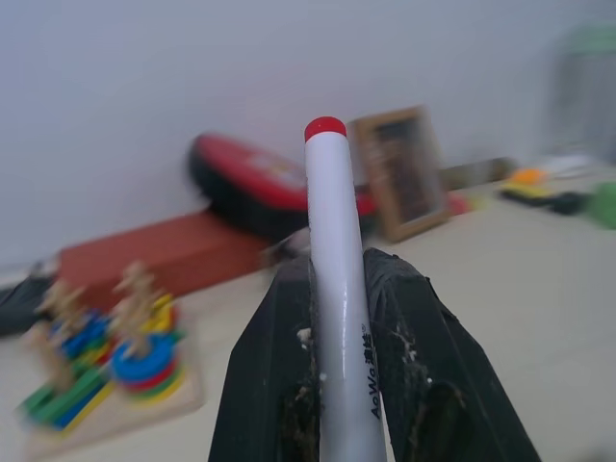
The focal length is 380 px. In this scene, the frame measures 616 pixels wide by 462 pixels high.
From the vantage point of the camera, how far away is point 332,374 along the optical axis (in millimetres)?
80

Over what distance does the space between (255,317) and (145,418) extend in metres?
0.28

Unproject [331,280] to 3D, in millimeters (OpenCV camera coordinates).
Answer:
(5, 11, 91)

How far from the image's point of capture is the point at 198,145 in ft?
1.53

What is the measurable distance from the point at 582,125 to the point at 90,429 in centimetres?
90.7

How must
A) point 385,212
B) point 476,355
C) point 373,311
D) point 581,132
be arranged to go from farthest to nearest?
point 581,132, point 385,212, point 373,311, point 476,355

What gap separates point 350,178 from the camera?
118mm

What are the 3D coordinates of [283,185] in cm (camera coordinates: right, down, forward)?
(-3.2, -5.9, 47.4)

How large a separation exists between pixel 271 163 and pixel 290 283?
48.6 cm

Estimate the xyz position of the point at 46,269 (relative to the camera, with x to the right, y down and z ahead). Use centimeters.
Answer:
(-37.4, 5.2, 53.6)

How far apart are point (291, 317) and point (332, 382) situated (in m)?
0.02

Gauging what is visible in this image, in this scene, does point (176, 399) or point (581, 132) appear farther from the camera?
point (581, 132)

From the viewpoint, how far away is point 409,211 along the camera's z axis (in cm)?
55.0

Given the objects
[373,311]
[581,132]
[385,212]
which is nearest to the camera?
[373,311]

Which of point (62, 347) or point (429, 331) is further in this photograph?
point (62, 347)

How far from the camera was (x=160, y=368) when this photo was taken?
11.91 inches

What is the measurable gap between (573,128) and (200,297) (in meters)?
0.76

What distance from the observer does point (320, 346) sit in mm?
83

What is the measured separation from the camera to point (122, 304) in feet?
0.98

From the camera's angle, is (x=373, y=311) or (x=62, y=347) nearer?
(x=373, y=311)

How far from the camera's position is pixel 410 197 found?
556mm

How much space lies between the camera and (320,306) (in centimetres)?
8.9

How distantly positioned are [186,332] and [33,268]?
32.6 centimetres
